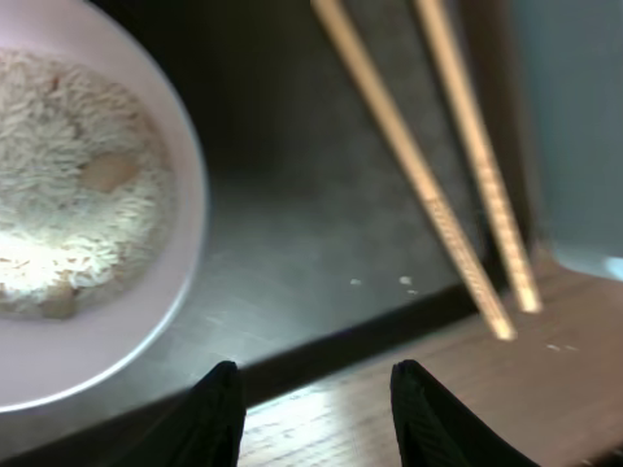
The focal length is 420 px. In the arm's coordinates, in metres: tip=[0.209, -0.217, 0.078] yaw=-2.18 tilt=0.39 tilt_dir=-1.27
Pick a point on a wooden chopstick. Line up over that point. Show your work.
Wooden chopstick: pixel (412, 162)
Spot straight below the gripper: (261, 284)
Gap right in the image: about 0.060 m
Gap up in the image: about 0.050 m
Image right, in the arm's axes = (cos(yaw), sin(yaw)) = (cos(-2.18), sin(-2.18)) = (-0.572, -0.820)
Image up, in the arm's axes = (-sin(yaw), cos(yaw)) = (0.820, -0.572)
Move = gap right * image right + gap up * image up = 0.060 * (-0.572, -0.820) + 0.050 * (0.820, -0.572) = (0.007, -0.078) m
Goal = tip + move = (0.209, -0.217) + (0.007, -0.078) = (0.216, -0.295) m
Distance to move = sqrt(0.007^2 + (-0.078)^2) = 0.078 m
Lined up before the move (within 0.02 m)? 0.078 >= 0.02, so no
